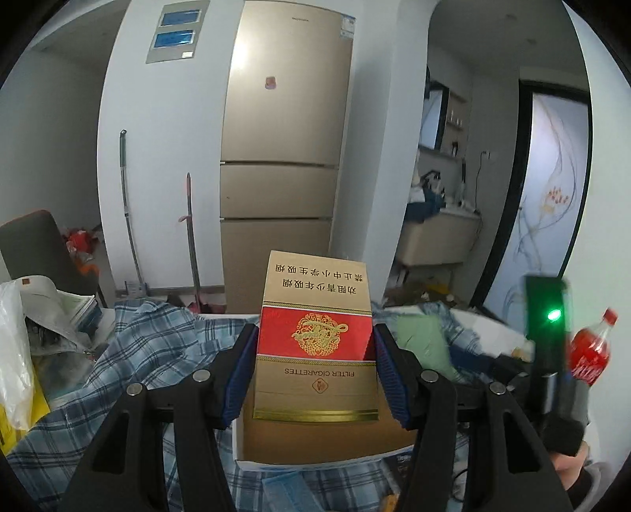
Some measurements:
need width of the cardboard box at <316, 370>
(in inches)
2.1 inches
the depth at the cardboard box at <316, 370>, in inches?
3.9 inches
How far from the camera would you say the plaid cloth at <161, 344> is, in inches?
11.8 inches
